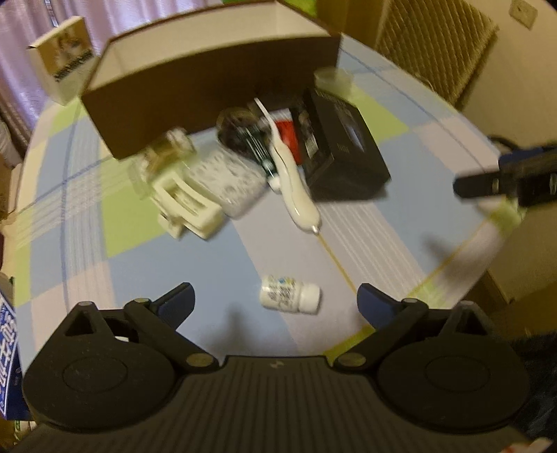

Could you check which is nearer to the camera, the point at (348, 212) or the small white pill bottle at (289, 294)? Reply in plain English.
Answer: Going with the small white pill bottle at (289, 294).
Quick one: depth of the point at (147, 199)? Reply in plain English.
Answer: About 28.6 cm.
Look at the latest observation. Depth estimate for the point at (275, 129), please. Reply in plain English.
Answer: 28.4 cm from the camera.
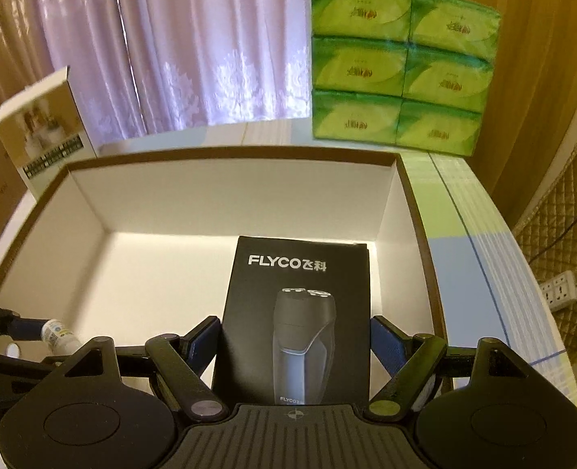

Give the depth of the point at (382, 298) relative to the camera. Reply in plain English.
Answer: I'd say 28.1 cm.
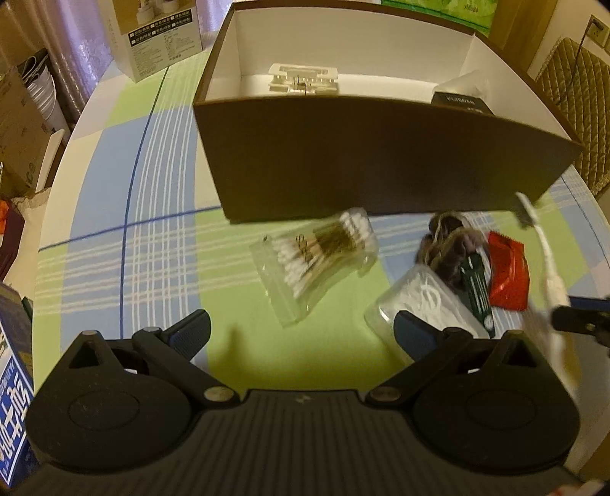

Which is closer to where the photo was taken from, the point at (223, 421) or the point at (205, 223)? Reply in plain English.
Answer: The point at (223, 421) is in front.
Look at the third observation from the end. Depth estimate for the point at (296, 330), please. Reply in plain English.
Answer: Roughly 21.2 cm from the viewpoint.
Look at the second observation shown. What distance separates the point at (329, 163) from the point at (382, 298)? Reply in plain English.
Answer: About 13.8 cm apart.
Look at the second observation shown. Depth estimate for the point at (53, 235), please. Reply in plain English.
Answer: 25.0 cm, roughly.
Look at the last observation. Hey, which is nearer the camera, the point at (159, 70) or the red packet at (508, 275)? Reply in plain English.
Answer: The red packet at (508, 275) is the nearer one.
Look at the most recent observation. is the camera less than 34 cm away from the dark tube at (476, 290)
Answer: yes
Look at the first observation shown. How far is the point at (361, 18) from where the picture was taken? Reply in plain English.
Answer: Roughly 81.5 cm.
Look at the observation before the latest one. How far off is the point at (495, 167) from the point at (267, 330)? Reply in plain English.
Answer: They're about 76.4 cm apart.
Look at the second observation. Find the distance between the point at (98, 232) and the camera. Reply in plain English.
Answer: Somewhere near 33.4 cm.
